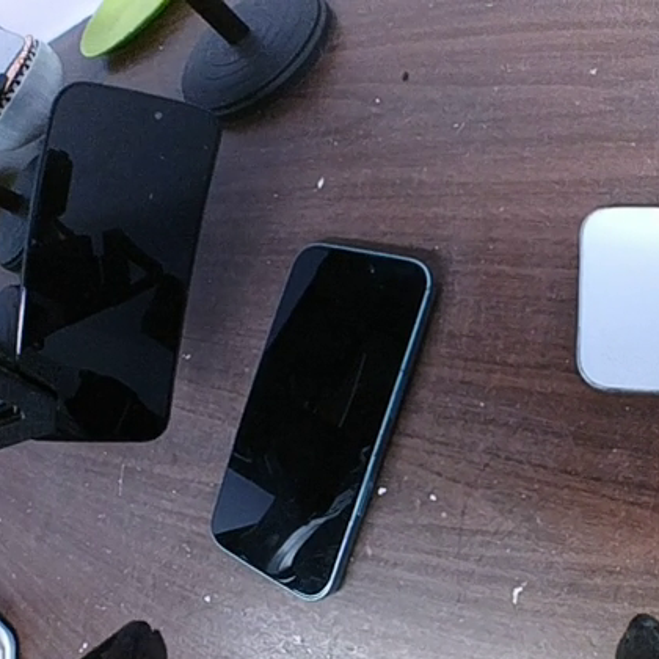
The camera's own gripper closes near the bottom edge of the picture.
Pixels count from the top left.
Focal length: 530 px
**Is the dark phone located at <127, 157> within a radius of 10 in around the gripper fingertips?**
Yes

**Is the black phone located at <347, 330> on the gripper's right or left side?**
Left

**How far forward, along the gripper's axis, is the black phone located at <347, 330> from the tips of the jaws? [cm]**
Roughly 14.6 cm

